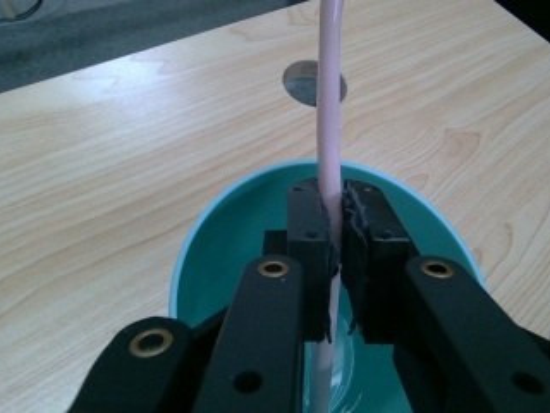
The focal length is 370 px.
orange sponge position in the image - not in frame
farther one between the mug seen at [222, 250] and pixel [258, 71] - pixel [258, 71]
